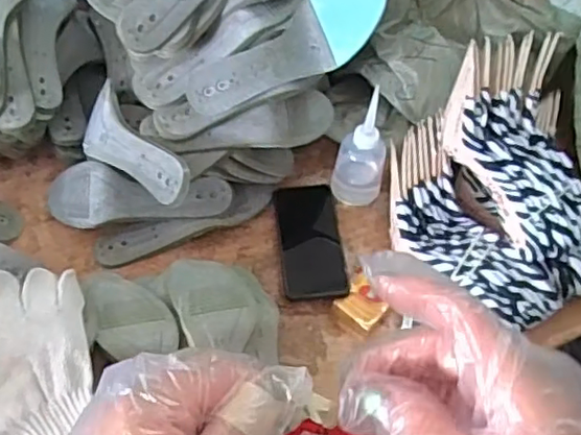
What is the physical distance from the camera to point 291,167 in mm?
853

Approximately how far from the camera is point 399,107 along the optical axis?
845 mm

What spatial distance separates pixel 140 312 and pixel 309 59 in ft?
1.109

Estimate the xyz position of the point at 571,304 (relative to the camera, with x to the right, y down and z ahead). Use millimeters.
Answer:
(334, 103, 789)

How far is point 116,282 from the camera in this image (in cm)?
69.4

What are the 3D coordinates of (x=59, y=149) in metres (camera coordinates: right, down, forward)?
(-0.306, -0.090, 0.840)

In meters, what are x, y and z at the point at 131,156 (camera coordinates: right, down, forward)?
(-0.185, -0.070, 0.739)

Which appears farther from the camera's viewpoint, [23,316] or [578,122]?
[578,122]

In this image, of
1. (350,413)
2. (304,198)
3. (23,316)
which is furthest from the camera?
(304,198)

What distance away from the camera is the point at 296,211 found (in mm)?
1016

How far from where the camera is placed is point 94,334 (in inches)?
24.44

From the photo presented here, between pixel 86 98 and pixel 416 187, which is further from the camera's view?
pixel 86 98

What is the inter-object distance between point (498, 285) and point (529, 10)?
0.365 meters

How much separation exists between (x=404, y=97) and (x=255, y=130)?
0.681 ft

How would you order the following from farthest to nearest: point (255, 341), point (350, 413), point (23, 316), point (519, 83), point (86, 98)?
point (86, 98) > point (519, 83) > point (255, 341) > point (23, 316) > point (350, 413)

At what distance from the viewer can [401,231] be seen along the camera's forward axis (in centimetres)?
75.1

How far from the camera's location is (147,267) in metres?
0.793

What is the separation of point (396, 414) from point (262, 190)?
0.594m

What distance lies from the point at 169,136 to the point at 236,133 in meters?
0.078

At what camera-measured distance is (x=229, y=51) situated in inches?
28.52

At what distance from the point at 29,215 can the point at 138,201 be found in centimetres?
16.2

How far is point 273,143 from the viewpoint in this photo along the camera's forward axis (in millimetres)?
762
